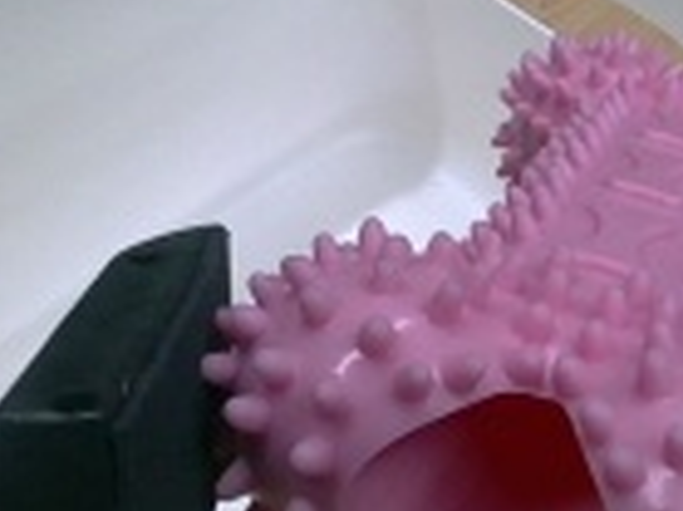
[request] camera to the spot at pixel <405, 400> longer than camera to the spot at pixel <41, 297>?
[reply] No.
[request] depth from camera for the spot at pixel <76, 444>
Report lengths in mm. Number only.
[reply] 70
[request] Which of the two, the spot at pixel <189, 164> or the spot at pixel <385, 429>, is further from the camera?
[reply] spot at pixel <189, 164>
